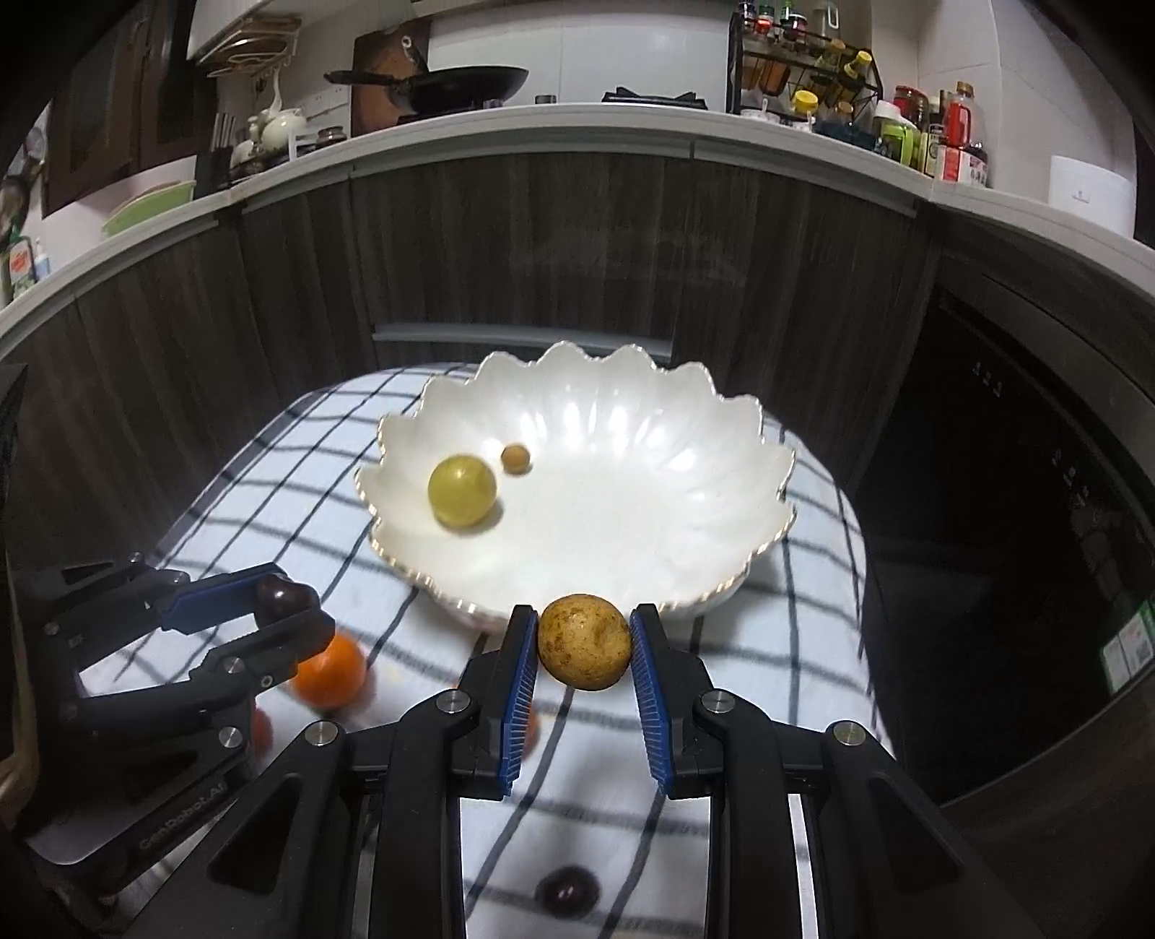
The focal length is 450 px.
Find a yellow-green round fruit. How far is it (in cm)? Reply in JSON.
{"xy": [463, 487], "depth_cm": 28.1}
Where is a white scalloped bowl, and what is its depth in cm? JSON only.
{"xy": [651, 490], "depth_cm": 34.3}
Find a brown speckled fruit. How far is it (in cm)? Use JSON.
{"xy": [583, 633], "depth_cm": 10.9}
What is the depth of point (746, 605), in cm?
26.3
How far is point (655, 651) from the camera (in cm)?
9.7
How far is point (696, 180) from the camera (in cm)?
50.5
